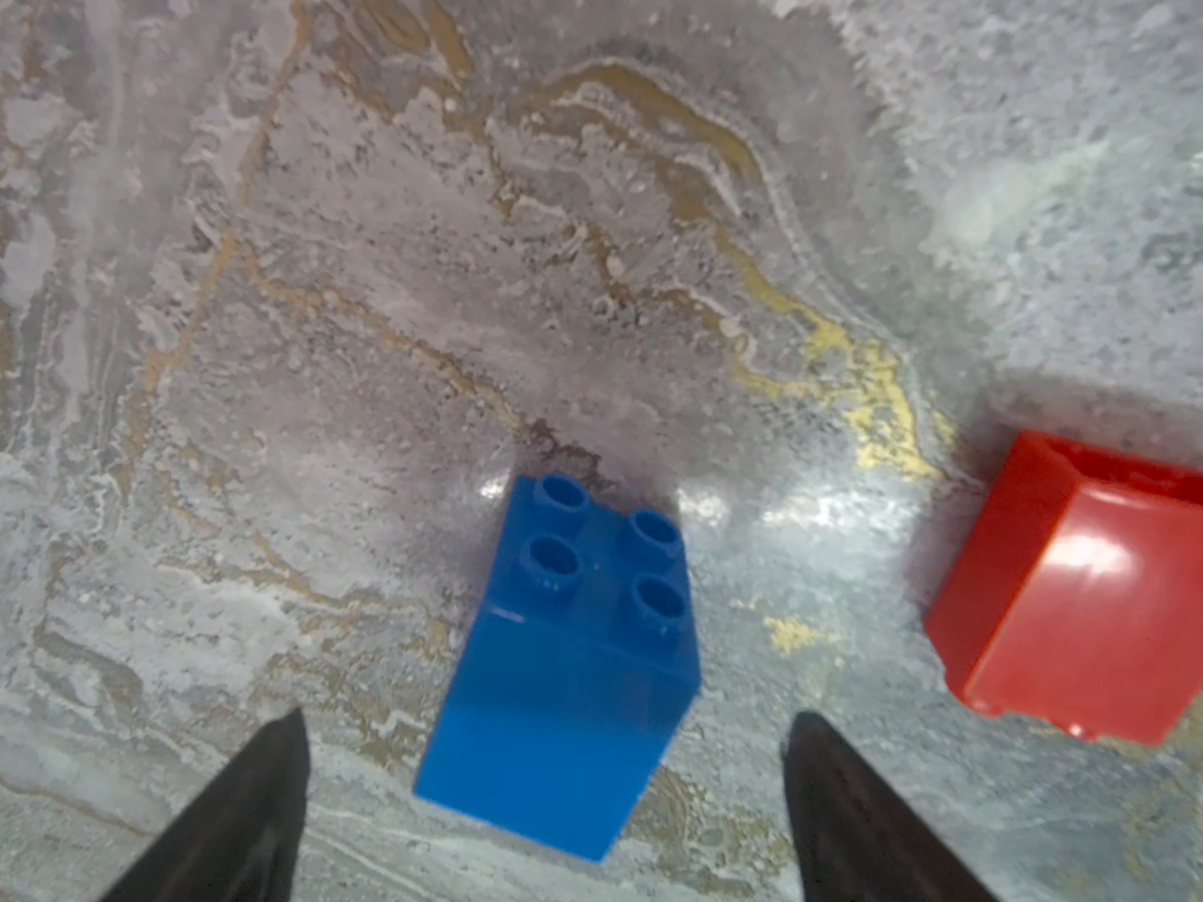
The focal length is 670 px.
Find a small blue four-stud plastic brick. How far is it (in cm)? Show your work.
Position in the image: (576, 679)
Opposite edges: (470, 633), (687, 704)
Size in the image = √((687 - 470)² + (704 - 633)²) = 228 px
True size ≈ 3.2 cm
Depth = focal length · true size / size in the image = 670 · 3.2 / 228 = 9.4 cm
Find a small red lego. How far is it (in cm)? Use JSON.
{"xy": [1123, 560], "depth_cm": 9.4}
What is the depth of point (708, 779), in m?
0.14
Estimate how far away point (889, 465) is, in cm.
10.9
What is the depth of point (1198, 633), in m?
0.10
